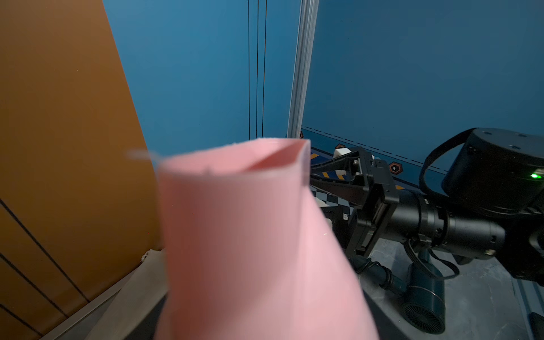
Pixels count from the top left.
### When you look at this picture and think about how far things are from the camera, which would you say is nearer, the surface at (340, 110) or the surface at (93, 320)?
Going with the surface at (93, 320).

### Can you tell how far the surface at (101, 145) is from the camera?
It's roughly 13.5 inches from the lens.

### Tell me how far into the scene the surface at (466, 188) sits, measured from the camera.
The surface at (466, 188) sits about 6.9 inches away.

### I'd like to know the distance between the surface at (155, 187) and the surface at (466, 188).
Somewhere around 20.7 inches.

